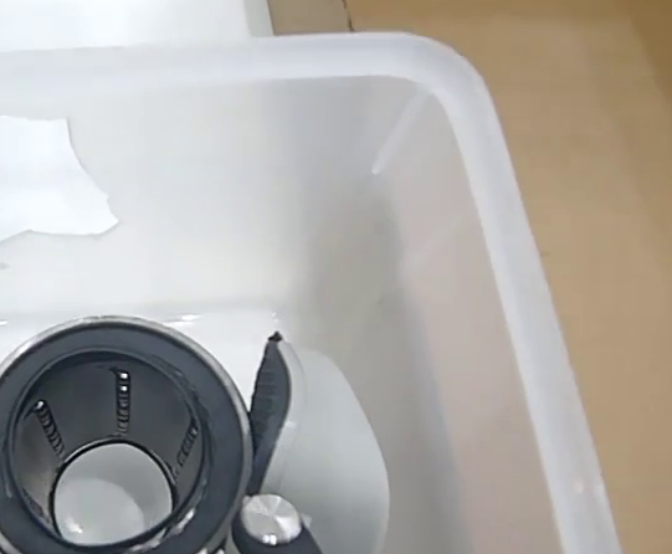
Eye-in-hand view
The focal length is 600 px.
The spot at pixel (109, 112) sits 12 cm from the camera.
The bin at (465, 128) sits 13 cm from the camera.
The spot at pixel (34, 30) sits 24 cm from the camera.
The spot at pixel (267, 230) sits 17 cm from the camera.
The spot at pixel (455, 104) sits 13 cm from the camera.
